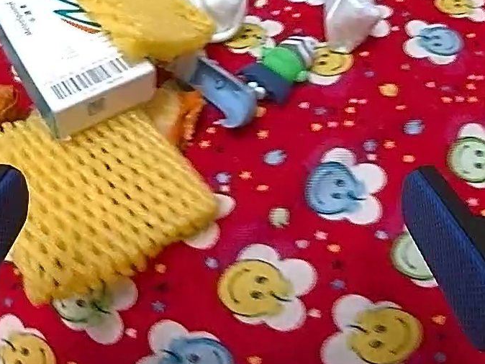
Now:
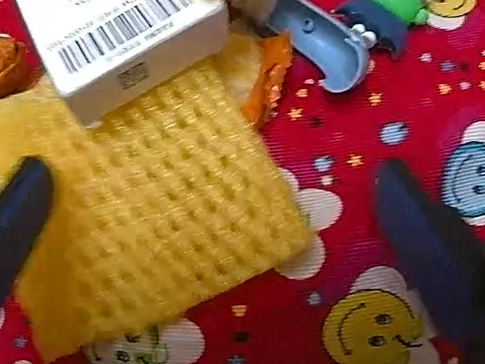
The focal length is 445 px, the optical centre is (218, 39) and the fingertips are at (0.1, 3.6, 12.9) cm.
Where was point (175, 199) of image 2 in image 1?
[118, 190]
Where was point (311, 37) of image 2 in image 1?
[220, 91]
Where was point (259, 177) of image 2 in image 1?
[169, 174]
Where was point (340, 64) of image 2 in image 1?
[238, 109]
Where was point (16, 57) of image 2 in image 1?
[14, 99]
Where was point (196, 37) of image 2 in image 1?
[136, 87]
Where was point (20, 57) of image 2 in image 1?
[17, 99]
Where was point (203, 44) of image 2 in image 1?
[139, 93]
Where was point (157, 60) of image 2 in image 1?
[112, 99]
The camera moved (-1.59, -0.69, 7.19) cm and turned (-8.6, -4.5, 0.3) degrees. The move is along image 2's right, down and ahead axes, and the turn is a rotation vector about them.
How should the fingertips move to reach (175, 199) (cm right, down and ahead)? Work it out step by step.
In image 1: (118, 190)
Lens distortion: large, but it has little effect on this depth
Corrected for the turn = (118, 190) rotated by (8.6, 4.5, -0.3) degrees = (158, 117)
Parallax in y = 117 - 199 = -82 px
Pixels from centre = 117 - 39 = 78 px
Depth = (focal length × move down - pixels from centre × move ahead) / parallax = (445 × (-0.69) - 78 × 7.19) / (-82) = (-307.05 - 560.82) / (-82) = -867.87 / (-82) = 10.6 cm
Right of the camera ≈ -1.1 cm
Down from the camera ≈ 4.0 cm
Offset = (right, down, depth) - fingertips = (-1.1, 4.0, 10.6) - (0.1, 3.6, 12.9) = (-1.2, 0.4, -2.3) cm
Between the fingers? yes
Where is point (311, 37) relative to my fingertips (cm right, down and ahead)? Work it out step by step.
In image 1: (220, 91)
Lens distortion: small
Corrected for the turn = (220, 91) rotated by (8.6, 4.5, -0.3) degrees = (255, 24)
Parallax in x = 255 - 311 = -56 px
Pixels from centre = 255 - 218 = 37 px
Depth = (focal length × move right - pixels from centre × move ahead) / parallax = (445 × (-1.59) - 37 × 7.19) / (-56) = (-707.55 - 266.03) / (-56) = -973.58 / (-56) = 17.4 cm
Right of the camera = (x - centre x) × depth / focal length = (311 - 218) × 17.4 / 445 = 3.6 cm
Down from the camera = (y - centre y) × depth / focal length = (37 - 39) × 17.4 / 445 = -0.1 cm
Offset = (right, down, depth) - fingertips = (3.6, -0.1, 17.4) - (0.1, 3.6, 12.9) = (3.5, -3.7, 4.5) cm
Between the fingers? no
